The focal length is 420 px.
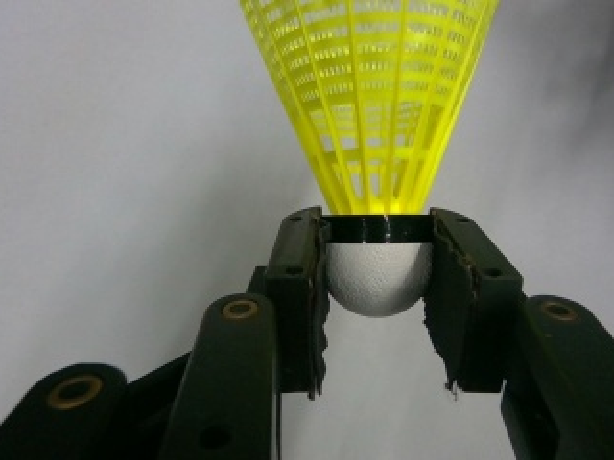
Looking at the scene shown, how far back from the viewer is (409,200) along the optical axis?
98mm

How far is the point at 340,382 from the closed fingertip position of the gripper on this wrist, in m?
0.086

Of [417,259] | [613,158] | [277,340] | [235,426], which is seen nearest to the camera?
[235,426]

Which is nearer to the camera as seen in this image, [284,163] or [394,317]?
[394,317]

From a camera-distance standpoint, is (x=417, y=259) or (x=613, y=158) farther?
(x=613, y=158)

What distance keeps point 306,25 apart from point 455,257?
57 millimetres

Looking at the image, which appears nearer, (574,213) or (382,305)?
(382,305)

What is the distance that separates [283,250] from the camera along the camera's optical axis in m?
0.087

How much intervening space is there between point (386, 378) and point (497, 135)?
13.6 cm

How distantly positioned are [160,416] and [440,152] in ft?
0.256

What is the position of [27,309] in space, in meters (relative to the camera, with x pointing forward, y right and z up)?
(0.182, -0.117, -0.034)

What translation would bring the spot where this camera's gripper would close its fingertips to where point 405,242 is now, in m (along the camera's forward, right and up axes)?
(-0.017, 0.005, 0.004)

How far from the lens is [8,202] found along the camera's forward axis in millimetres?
196

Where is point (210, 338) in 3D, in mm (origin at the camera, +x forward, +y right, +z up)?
(66, -15, -17)

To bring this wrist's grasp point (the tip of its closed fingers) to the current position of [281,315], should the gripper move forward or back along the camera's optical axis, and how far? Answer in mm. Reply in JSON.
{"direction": "back", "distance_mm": 34}

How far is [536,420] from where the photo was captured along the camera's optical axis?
66 mm

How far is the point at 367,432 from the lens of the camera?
0.555ft

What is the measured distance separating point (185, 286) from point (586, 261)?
0.617 ft

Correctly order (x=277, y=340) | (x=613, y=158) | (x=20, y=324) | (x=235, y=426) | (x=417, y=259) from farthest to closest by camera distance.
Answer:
(x=613, y=158) > (x=20, y=324) > (x=417, y=259) > (x=277, y=340) > (x=235, y=426)

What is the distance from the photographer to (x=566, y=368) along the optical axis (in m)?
0.055

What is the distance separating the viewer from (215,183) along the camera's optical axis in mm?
201

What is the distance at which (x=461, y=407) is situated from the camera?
172 mm

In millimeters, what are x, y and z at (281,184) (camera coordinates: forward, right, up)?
(201, -12, 22)

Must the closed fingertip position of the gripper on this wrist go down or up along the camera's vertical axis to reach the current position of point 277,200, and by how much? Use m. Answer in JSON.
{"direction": "up", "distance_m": 0.021}

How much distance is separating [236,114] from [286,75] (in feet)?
0.408

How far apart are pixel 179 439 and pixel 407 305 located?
0.063 meters

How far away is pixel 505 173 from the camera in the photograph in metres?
0.204
